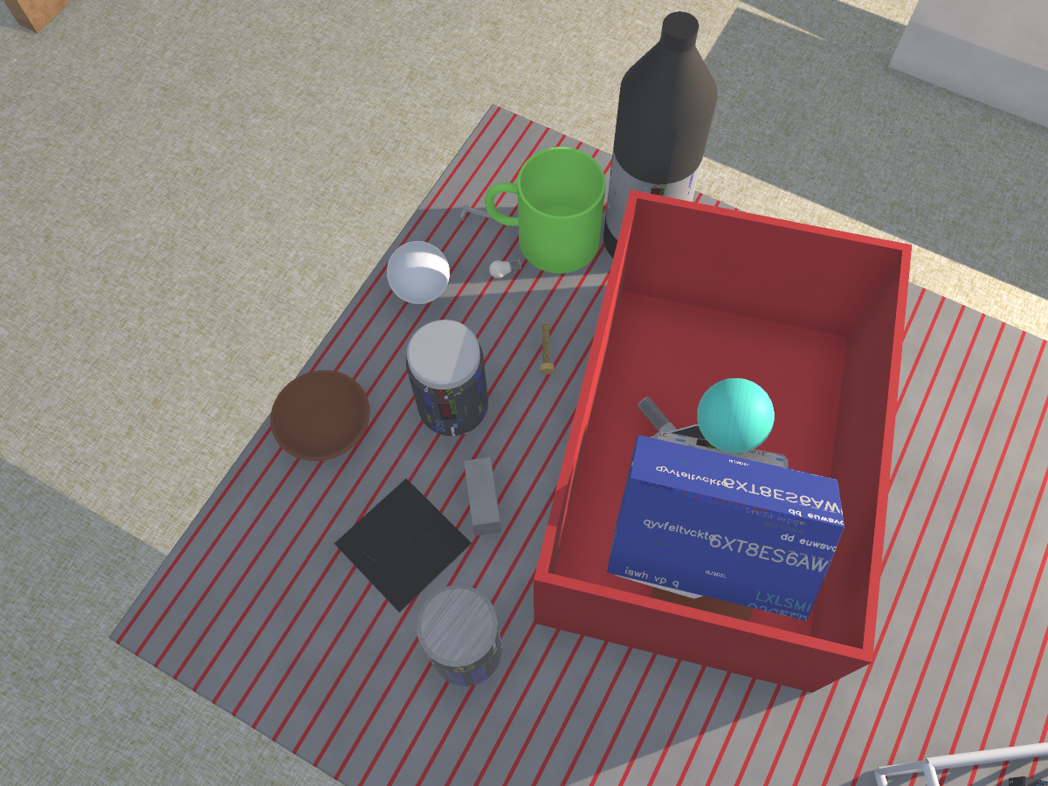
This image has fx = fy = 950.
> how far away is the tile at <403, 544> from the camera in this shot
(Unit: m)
Somewhere near 0.923m.
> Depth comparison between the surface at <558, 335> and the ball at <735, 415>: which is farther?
the surface at <558, 335>
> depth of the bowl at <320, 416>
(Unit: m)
0.980m from the camera.
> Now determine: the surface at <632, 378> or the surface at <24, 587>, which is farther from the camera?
The more distant is the surface at <24, 587>.
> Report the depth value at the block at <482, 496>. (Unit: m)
The camera is 0.908m from the block at <482, 496>.
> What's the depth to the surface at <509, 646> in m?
Depth: 0.884m.
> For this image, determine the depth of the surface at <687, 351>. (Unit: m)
1.008m or so.
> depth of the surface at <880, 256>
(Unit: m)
Roughly 0.876m from the viewpoint.
